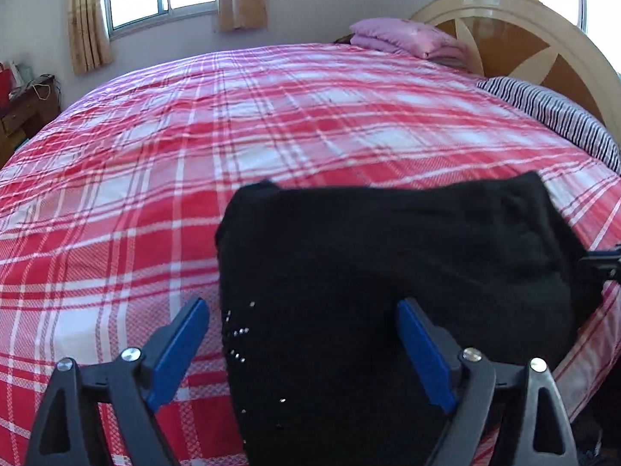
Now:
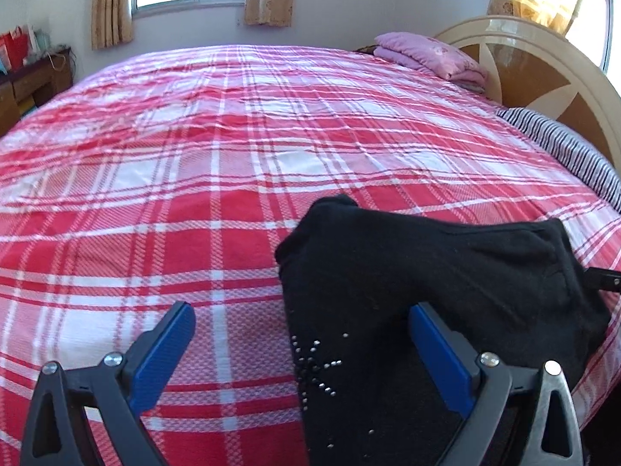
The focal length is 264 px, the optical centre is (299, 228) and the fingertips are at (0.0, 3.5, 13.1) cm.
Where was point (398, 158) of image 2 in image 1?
[358, 140]
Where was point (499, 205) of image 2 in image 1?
[468, 172]
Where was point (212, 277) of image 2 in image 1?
[172, 268]
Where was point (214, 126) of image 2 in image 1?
[181, 137]
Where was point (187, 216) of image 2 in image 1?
[153, 219]
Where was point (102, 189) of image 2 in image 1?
[87, 206]
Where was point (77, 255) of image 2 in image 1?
[67, 265]
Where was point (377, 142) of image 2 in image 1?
[338, 128]
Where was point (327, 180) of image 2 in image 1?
[283, 171]
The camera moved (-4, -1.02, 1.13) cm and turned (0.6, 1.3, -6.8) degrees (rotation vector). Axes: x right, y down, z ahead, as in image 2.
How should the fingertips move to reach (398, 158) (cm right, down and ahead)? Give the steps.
Match in image 1: (358, 140)
Lens distortion: too large to triangulate
Estimated depth ≈ 28.1 cm
Right of the camera ≈ 11.4 cm
Down from the camera ≈ -8.0 cm
From the fingertips = (right, down, depth) - fingertips = (11.4, -8.0, 28.1) - (0.0, 3.5, 13.1) = (11.4, -11.5, 15.0) cm
Between the fingers? no
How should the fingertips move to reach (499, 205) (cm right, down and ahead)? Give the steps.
Match in image 1: (468, 172)
Lens distortion: too large to triangulate
Estimated depth ≈ 23.2 cm
Right of the camera ≈ 22.4 cm
Down from the camera ≈ -2.6 cm
From the fingertips = (right, down, depth) - fingertips = (22.4, -2.6, 23.2) - (0.0, 3.5, 13.1) = (22.4, -6.1, 10.1) cm
Between the fingers? no
